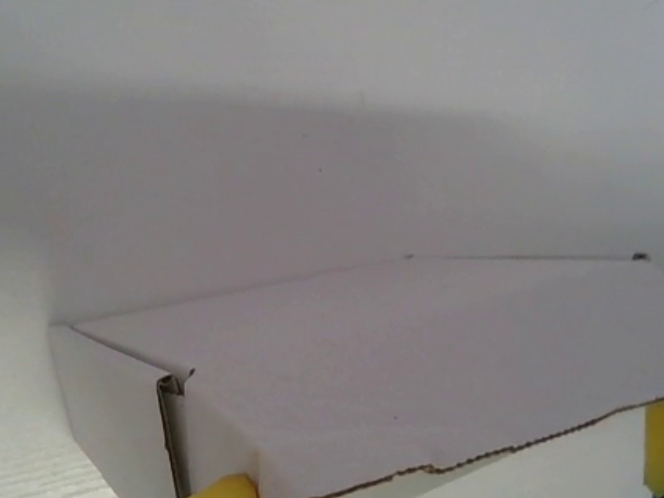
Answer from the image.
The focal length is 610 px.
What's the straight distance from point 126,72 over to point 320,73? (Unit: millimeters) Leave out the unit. 77
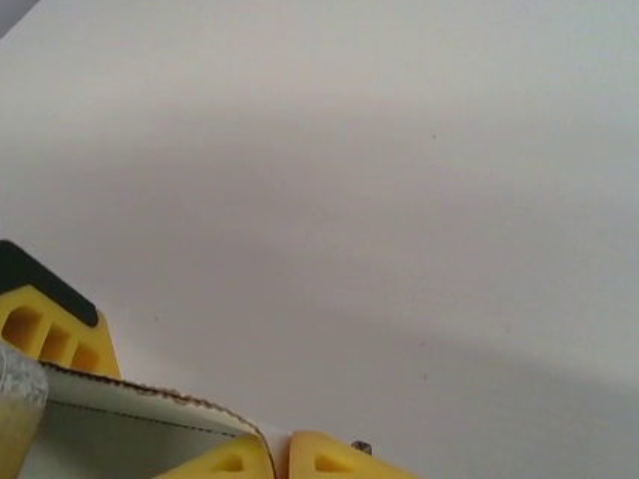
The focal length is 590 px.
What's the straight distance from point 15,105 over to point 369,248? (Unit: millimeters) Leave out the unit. 411
